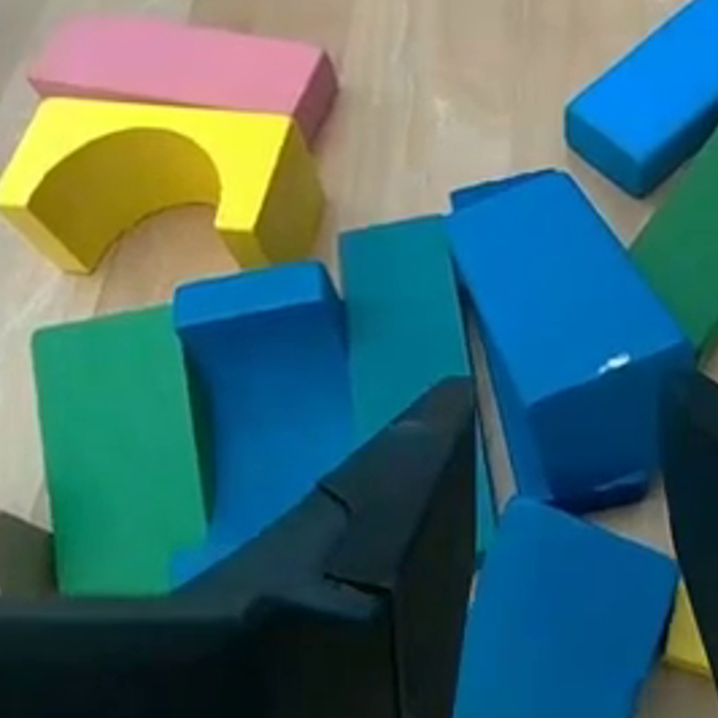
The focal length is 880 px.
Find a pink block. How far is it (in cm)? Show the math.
Position in the image: (176, 60)
Edges: (45, 48), (335, 95)
Span in pixels = √((335 − 45)² + (95 − 48)²) = 294 px
Actual span ≈ 7.6 cm
Depth = focal length × actual span ÷ span in pixels = 880 × 7.6 ÷ 294 = 22.7 cm
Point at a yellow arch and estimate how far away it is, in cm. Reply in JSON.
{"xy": [139, 187], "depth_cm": 20.0}
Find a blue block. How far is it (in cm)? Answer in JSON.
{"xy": [541, 333], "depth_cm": 14.8}
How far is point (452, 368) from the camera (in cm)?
16.6
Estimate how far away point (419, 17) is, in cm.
23.3
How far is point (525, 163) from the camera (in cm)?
20.6
